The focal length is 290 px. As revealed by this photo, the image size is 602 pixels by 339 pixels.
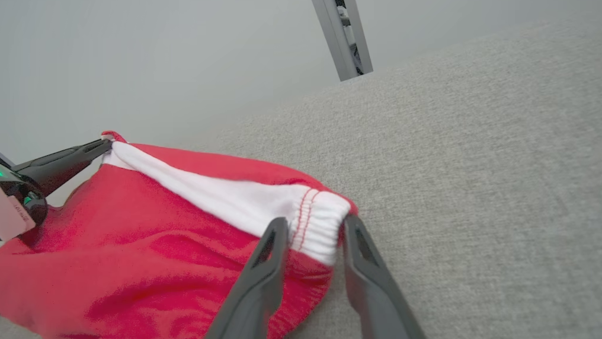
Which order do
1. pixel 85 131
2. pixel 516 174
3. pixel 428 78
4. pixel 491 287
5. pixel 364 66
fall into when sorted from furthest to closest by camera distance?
pixel 85 131 → pixel 364 66 → pixel 428 78 → pixel 516 174 → pixel 491 287

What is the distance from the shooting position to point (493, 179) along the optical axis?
4.97 inches

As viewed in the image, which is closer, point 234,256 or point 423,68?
point 234,256

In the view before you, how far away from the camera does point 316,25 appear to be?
54.1 centimetres

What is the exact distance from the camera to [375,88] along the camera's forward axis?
0.249 meters

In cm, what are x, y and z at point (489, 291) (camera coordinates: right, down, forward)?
(6.3, 4.1, 9.2)

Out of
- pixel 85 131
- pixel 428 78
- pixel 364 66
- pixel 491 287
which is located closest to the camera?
pixel 491 287

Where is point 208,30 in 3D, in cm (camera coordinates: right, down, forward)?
(-17.2, -25.6, 56.8)

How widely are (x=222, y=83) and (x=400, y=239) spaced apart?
583 mm

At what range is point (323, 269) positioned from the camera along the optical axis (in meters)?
0.105

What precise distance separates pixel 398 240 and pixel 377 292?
0.192 ft

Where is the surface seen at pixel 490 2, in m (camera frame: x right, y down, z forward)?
(0.306, -0.270, 0.479)

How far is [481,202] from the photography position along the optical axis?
11.9cm

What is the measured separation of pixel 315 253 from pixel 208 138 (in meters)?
0.248

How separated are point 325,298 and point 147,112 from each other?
712mm

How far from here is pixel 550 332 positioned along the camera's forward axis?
77 mm

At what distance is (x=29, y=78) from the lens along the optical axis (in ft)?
2.222

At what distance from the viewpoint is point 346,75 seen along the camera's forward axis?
591mm

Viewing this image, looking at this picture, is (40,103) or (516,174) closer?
(516,174)

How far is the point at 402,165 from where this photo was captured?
0.511 ft

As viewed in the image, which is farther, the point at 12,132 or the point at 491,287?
the point at 12,132

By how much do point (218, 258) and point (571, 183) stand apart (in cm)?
15.6

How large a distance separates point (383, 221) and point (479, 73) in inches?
5.65
